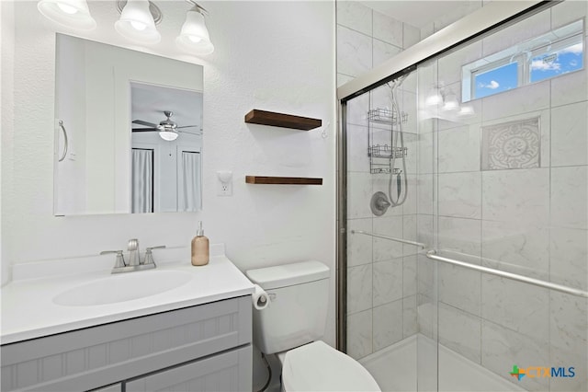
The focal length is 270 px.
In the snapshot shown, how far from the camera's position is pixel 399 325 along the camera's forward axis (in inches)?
63.2

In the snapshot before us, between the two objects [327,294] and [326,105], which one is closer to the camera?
[327,294]

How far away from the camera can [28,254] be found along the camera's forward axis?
106cm

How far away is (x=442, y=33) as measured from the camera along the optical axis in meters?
1.15

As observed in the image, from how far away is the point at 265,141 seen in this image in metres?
1.53

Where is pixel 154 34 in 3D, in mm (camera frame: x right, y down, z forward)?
(-624, -723, 1211)

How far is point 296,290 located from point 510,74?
137 cm

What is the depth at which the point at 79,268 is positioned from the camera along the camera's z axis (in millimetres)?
1131

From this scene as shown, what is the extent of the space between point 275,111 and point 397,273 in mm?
1187

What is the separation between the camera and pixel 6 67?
3.30 feet

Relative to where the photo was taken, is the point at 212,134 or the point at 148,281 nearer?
the point at 148,281

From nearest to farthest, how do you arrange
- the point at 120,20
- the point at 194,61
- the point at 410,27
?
1. the point at 120,20
2. the point at 194,61
3. the point at 410,27

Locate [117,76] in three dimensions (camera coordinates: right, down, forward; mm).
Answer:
(-780, -525, 1190)

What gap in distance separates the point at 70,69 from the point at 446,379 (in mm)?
2229

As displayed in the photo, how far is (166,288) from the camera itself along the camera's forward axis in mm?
1152

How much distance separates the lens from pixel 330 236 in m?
1.77

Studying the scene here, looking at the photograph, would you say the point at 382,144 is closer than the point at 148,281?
No

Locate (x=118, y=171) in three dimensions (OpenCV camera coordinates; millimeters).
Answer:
(-773, -107, 1191)

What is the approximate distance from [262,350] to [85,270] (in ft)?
2.87

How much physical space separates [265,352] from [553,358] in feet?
4.16

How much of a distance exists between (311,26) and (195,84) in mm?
885

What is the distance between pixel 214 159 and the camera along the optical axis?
1.39 m

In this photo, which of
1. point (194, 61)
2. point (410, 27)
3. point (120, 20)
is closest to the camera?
point (120, 20)
